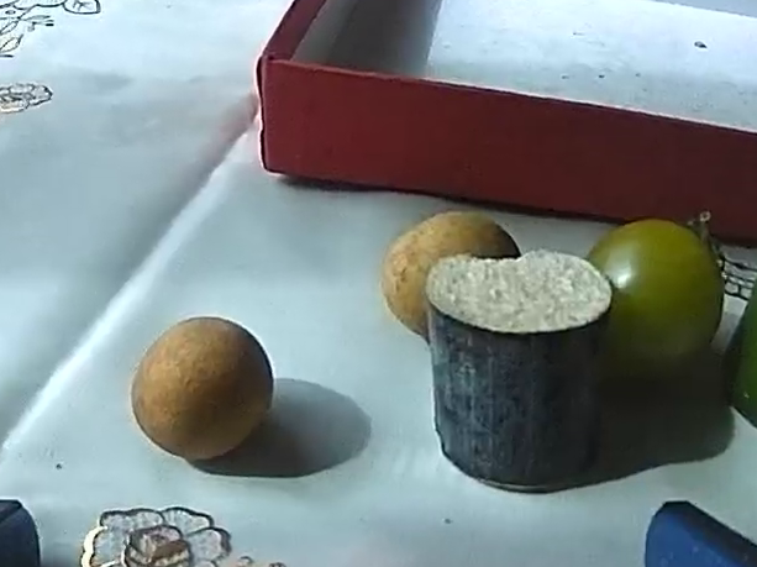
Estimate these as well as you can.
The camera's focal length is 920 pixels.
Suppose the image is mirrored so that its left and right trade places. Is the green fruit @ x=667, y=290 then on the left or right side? Left
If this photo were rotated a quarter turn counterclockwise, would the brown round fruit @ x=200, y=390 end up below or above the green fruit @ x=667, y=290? Below
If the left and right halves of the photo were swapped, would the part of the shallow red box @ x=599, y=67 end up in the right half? No
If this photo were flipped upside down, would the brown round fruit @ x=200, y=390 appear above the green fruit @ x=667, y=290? Yes
